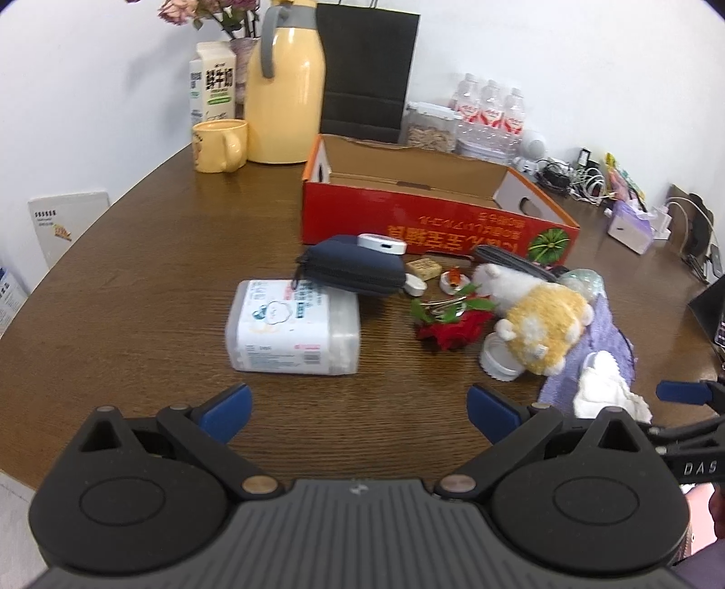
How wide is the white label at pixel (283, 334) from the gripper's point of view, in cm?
Approx. 5.6 centimeters.
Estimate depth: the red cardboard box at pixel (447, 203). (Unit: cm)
Approx. 32.2 centimeters.
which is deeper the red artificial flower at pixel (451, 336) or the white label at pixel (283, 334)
The red artificial flower.
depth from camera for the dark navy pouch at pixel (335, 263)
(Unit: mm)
Approx. 212 millimeters.
